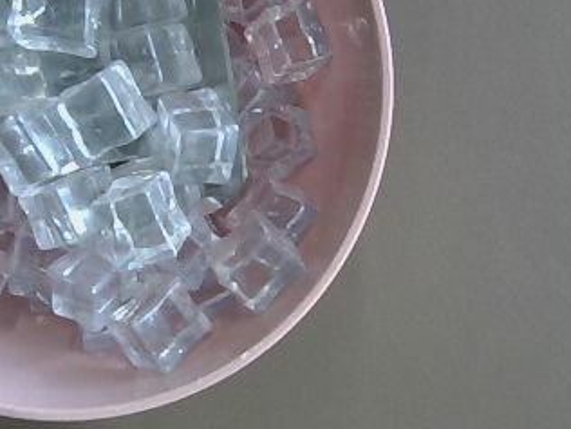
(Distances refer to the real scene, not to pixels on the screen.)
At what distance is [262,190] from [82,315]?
0.074m

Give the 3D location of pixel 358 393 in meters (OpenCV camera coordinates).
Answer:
(0.031, 0.076, 0.355)

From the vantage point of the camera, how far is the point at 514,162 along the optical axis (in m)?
0.359

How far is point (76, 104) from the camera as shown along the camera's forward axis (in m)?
0.253

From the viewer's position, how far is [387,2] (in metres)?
0.353

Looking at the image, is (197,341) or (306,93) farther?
(306,93)

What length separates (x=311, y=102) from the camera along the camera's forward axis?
310 mm

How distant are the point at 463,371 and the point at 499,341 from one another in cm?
2.0

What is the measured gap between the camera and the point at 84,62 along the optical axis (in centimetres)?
25.5

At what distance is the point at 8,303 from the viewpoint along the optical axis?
295 mm

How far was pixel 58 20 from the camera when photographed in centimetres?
25.3

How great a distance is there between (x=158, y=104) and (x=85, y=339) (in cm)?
9.0

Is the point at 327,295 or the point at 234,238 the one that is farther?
the point at 327,295

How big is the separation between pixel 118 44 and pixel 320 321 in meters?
0.153

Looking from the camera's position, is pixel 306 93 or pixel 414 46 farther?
pixel 414 46

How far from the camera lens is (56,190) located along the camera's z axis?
25.8 centimetres

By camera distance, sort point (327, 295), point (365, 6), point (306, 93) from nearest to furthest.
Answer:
point (365, 6), point (306, 93), point (327, 295)

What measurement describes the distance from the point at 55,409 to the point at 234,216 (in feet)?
0.279

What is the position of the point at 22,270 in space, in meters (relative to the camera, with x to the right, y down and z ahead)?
(-0.092, 0.020, 0.288)

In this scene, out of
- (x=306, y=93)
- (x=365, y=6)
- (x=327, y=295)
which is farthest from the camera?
(x=327, y=295)

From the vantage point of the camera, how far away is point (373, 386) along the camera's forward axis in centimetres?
35.5

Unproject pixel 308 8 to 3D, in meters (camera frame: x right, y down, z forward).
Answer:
(0.008, -0.072, 0.294)

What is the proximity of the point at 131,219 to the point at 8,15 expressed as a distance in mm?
73
